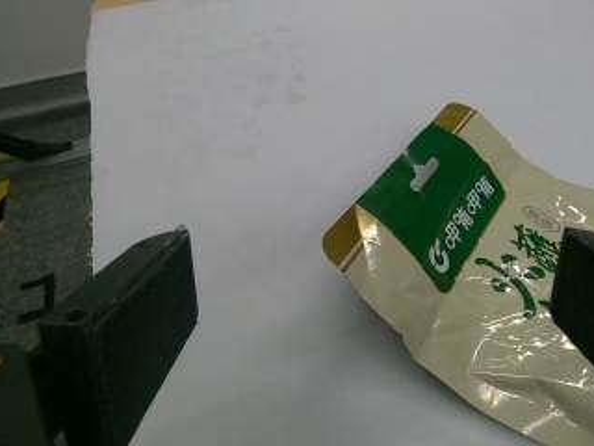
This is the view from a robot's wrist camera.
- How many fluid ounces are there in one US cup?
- Eight fluid ounces
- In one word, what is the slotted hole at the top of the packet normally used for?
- Hanging
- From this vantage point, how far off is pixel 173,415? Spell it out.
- fourteen centimetres
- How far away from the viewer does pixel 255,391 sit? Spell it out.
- fourteen centimetres
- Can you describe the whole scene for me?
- A glossy packet with green and white printing rests on a plain white surface, partly cut off by the right side of the photo. Two black gripper fingers reach in from the left and right. Beyond the left edge of the surface there is a dark grey floor with a bit of yellow and black.
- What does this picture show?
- It shows a shiny cream and green packet lying on a white surface, with dark gripper fingers at the edges of the view.
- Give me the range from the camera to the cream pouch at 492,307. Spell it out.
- fifteen centimetres
